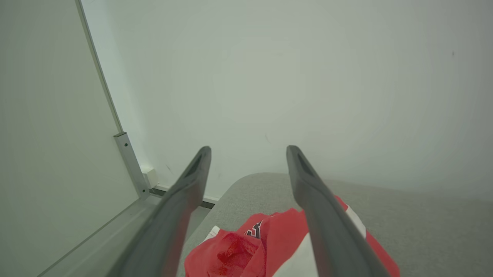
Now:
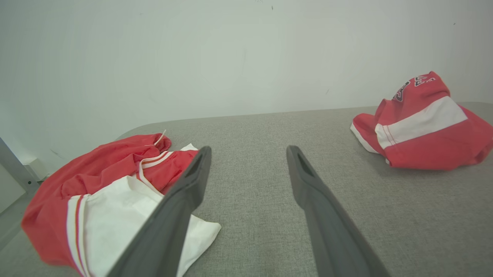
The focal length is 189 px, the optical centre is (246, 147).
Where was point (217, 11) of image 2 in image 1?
[375, 57]
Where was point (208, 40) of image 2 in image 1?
[354, 89]
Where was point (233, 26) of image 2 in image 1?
[392, 75]
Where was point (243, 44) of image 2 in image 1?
[402, 97]
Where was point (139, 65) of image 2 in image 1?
[265, 107]
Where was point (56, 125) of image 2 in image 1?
[175, 146]
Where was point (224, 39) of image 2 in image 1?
[375, 89]
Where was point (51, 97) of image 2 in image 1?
[178, 122]
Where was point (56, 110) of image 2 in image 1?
[179, 134]
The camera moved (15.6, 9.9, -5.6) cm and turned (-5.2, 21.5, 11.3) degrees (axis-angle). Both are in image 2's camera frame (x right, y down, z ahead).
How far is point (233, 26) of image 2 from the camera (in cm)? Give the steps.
Match in image 1: (392, 75)
Lens distortion: too large to triangulate
Depth ≈ 53.2 cm
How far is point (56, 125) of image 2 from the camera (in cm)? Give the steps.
Match in image 1: (175, 146)
Lens distortion: too large to triangulate
Depth ≈ 66.9 cm
